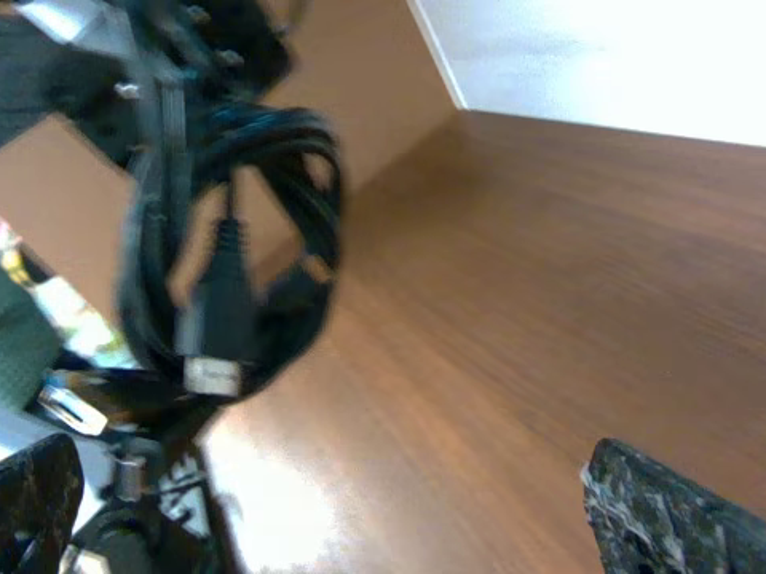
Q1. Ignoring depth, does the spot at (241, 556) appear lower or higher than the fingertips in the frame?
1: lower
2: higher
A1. 1

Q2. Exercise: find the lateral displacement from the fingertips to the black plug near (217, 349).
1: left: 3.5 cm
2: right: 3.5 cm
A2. 1

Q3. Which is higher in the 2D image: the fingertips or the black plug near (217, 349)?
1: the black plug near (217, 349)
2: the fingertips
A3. 1

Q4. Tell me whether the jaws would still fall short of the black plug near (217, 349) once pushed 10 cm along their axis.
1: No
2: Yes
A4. 1

